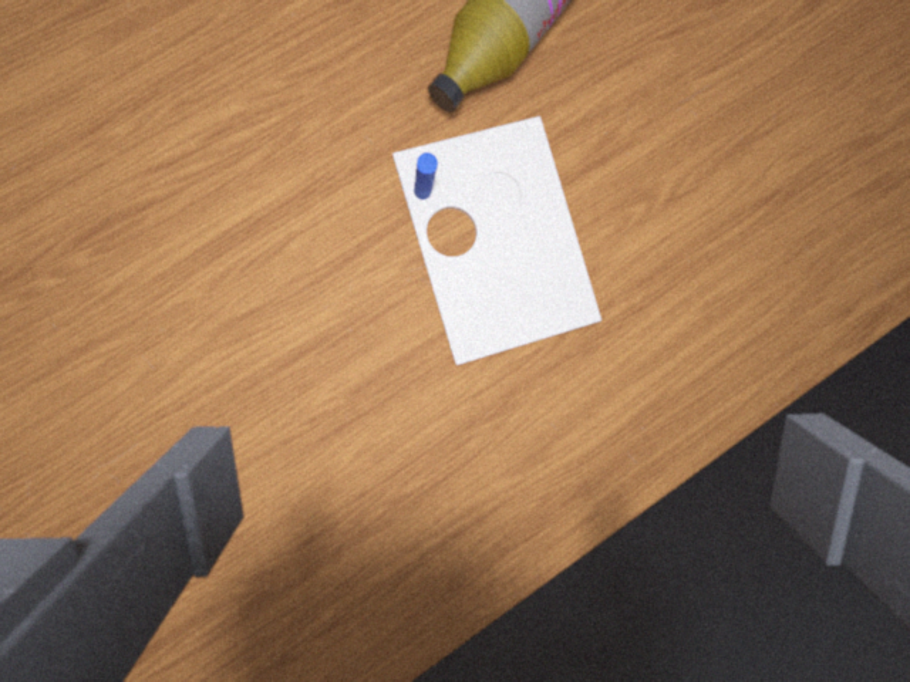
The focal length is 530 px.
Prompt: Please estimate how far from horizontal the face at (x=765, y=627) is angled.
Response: 90 deg.

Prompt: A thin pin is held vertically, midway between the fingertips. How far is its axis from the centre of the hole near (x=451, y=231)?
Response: 140 mm.

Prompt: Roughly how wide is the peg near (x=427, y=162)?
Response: 17 mm.

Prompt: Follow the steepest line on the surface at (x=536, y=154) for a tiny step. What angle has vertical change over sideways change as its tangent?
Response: 0 deg.

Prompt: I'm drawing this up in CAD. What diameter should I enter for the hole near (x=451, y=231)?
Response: 47 mm.

